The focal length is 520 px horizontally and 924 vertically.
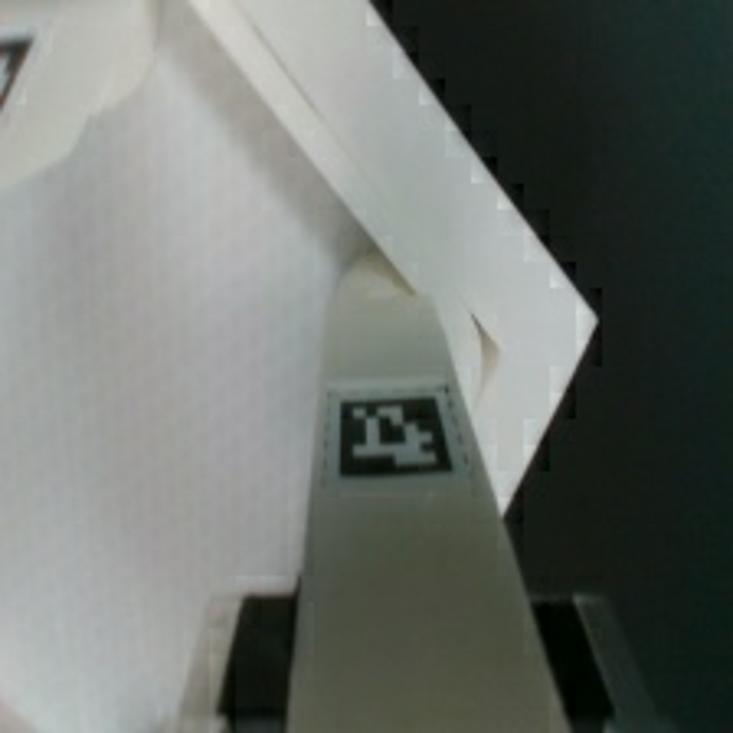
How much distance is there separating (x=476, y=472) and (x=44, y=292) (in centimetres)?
15.9

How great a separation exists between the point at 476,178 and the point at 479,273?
0.051 feet

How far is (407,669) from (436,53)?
129mm

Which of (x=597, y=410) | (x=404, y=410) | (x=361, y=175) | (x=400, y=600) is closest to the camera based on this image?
(x=400, y=600)

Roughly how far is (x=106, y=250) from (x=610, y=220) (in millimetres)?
169

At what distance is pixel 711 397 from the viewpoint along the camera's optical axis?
0.617 feet

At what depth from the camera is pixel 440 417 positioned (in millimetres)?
94

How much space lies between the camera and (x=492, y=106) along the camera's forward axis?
16.7cm

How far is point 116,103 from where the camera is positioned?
154 millimetres

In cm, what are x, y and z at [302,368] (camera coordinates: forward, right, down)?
(18.2, -2.4, 0.2)

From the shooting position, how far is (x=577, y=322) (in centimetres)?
15.3

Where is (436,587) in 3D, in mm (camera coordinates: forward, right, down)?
(67, 8, 17)

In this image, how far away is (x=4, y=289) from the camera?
0.572ft

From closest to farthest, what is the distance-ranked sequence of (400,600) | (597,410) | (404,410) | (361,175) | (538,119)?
(400,600) → (404,410) → (361,175) → (538,119) → (597,410)

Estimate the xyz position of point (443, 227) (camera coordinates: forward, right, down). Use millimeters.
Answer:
(147, 20, -21)

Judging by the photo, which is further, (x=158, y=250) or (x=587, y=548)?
(x=587, y=548)

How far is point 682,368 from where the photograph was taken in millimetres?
186

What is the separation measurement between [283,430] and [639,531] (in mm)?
137

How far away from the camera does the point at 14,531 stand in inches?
7.54

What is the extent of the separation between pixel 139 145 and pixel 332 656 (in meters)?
0.139

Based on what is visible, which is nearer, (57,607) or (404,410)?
(404,410)

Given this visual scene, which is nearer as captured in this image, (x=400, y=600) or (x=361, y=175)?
(x=400, y=600)

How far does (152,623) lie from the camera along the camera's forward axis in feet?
0.658
